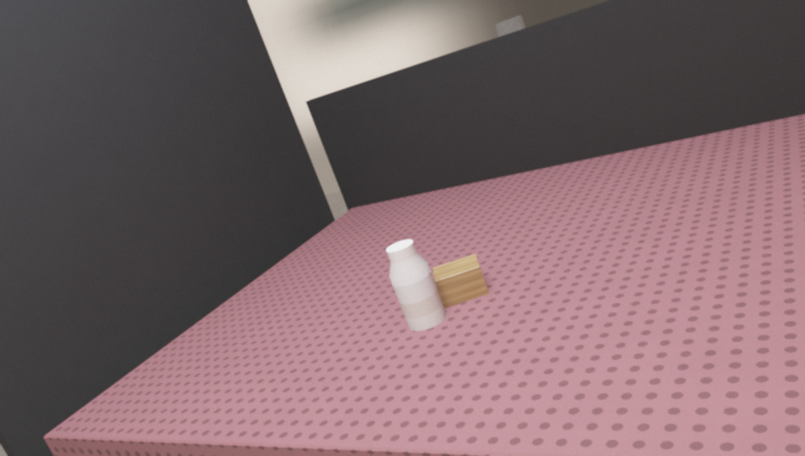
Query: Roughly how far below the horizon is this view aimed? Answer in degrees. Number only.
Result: 15
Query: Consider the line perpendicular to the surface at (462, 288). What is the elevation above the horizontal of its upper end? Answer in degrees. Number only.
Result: 0
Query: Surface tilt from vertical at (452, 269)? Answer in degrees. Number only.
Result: 90
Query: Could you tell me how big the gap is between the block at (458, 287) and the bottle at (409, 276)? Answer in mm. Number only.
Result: 4
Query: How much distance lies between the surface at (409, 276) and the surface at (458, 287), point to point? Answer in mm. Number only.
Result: 72
